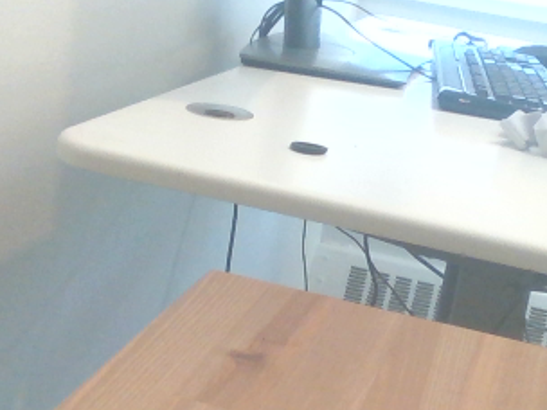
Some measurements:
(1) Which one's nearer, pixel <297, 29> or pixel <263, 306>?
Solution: pixel <263, 306>
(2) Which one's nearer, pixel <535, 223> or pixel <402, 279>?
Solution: pixel <535, 223>
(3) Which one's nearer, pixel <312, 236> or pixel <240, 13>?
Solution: pixel <240, 13>
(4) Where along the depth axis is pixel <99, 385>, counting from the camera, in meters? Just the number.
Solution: 0.56
